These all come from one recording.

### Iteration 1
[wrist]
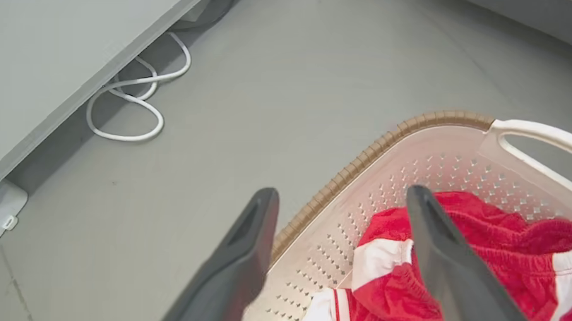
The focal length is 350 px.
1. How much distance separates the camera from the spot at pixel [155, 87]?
Its depth is about 23.5 in.

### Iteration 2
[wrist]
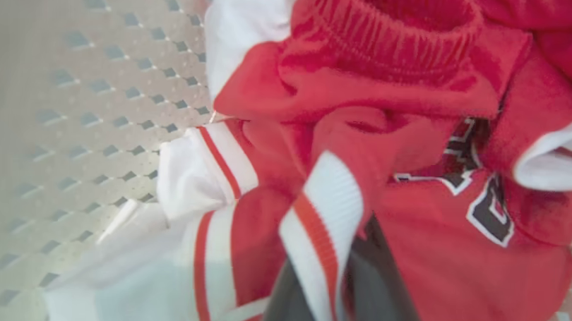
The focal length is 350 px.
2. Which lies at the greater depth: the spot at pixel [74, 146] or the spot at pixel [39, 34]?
The spot at pixel [74, 146] is the more distant one.
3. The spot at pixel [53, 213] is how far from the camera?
Roughly 6.1 in from the viewpoint.
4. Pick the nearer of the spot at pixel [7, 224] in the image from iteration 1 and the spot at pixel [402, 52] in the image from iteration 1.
The spot at pixel [402, 52] in the image from iteration 1, it seems.
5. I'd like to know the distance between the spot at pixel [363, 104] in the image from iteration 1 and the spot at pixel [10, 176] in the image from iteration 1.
Approximately 22.2 in.
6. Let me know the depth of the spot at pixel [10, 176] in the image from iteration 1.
24.1 in.
